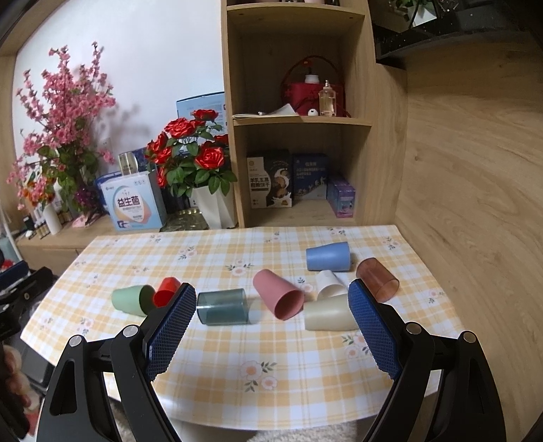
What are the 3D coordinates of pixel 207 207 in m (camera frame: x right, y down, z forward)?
(-0.218, -0.048, 0.721)

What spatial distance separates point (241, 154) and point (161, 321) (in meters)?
0.690

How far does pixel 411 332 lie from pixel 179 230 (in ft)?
2.816

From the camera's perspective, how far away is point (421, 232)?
0.542 metres

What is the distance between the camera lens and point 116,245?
26.88 inches

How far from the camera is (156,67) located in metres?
0.764

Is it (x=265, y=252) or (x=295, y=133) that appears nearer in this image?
(x=265, y=252)

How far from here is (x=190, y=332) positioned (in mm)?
379

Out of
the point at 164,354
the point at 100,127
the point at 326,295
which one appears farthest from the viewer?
the point at 100,127

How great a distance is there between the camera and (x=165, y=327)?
0.247 ft

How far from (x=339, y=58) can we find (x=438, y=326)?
99.5 cm

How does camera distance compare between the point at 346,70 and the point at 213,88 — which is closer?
the point at 346,70

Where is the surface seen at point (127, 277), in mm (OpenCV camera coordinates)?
(-424, 163, 524)

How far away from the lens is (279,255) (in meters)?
0.603

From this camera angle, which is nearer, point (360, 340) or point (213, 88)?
point (360, 340)

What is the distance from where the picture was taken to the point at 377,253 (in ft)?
1.906

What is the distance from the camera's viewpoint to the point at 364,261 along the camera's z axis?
46.6cm

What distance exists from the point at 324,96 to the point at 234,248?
22.27 inches

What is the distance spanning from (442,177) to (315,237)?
423 mm

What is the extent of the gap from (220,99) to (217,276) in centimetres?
70.0

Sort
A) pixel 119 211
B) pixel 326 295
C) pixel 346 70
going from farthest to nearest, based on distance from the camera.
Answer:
pixel 119 211 > pixel 346 70 > pixel 326 295

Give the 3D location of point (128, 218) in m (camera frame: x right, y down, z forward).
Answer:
(-0.630, -0.015, 0.816)

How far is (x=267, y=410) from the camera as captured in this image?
0.241 metres
